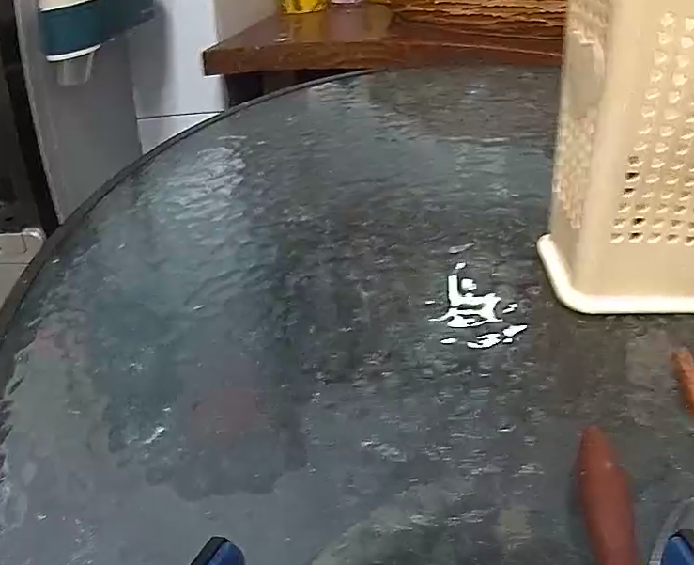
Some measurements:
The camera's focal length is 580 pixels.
**Question:** Camera distance of the surface at (329, 557)?
**Answer:** 157 mm

**Question:** Of the surface at (691, 263) and the surface at (273, 252), which sits deeper in the scene?
**Answer:** The surface at (273, 252)

**Question:** how far away is the surface at (17, 536) from the camera in this shot
**Answer:** 168 mm

**Question:** Judge whether the surface at (641, 415) lies more than 300 mm away from the camera. Write 1 for yes and 0 for no.
**Answer:** 0

**Question:** Distance of the surface at (588, 142) from the lens?
**Answer:** 207 mm

**Question:** how far away is the surface at (157, 17) from the camera in this shot
**Answer:** 805 mm

**Question:** Give me the direct distance from the surface at (588, 142) to the surface at (17, 536).
**Answer:** 258 mm

